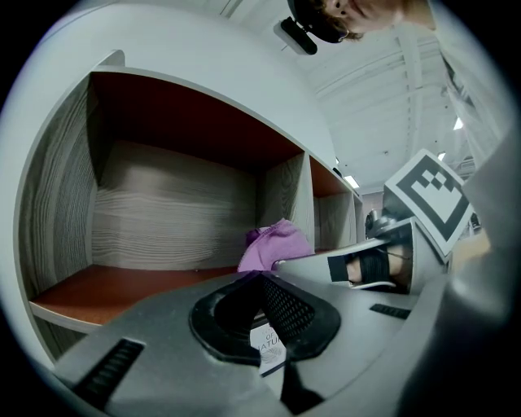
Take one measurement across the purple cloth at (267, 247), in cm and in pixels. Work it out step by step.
Actual span ≈ 7.6 cm
Opposite edges: (242, 257), (303, 235)
Span in the image = √((303 - 242)² + (257 - 235)²) = 65 px
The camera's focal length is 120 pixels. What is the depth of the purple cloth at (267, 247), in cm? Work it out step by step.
Distance from the camera = focal length · actual span / span in the image = 120 · 7.6 / 65 = 14.0 cm
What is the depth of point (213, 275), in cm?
16.8
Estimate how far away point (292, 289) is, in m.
0.07
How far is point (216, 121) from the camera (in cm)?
13.0
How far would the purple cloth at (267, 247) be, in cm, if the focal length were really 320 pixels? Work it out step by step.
Distance from the camera = focal length · actual span / span in the image = 320 · 7.6 / 65 = 37.4 cm
